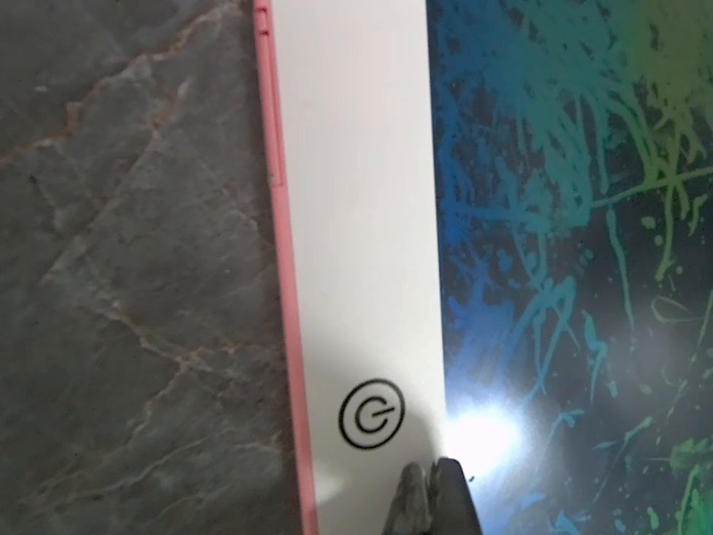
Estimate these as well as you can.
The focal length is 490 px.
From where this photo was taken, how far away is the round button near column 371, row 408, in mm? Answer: ~92 millimeters
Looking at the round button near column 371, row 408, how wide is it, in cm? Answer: ~1.2 centimeters
